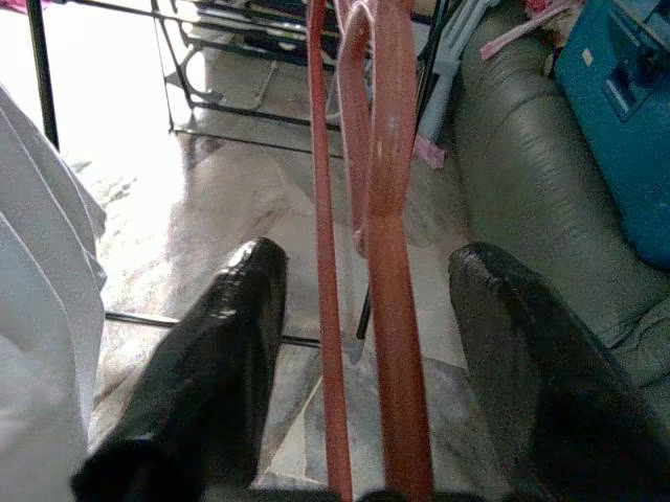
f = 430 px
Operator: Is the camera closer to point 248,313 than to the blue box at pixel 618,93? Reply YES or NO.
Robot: YES
